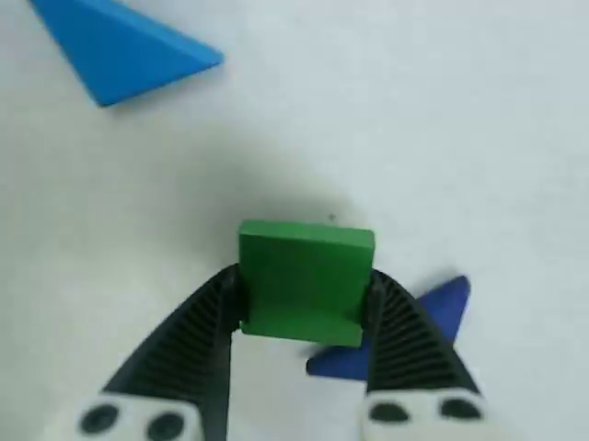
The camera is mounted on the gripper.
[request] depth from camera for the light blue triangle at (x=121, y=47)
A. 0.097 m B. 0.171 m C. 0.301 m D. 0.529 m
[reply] A.
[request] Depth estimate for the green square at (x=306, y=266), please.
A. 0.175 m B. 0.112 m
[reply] B.
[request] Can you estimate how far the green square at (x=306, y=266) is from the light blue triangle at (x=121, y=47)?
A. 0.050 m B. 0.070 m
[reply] B.
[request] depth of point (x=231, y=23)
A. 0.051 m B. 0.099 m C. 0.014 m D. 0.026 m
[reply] B.
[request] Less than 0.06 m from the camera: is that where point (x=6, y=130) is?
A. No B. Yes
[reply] A.
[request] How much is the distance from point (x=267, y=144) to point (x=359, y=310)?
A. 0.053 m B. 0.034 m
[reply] A.
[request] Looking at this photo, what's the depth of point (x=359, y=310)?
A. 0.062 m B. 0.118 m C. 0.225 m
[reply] B.
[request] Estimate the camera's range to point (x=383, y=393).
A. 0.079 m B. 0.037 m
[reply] A.
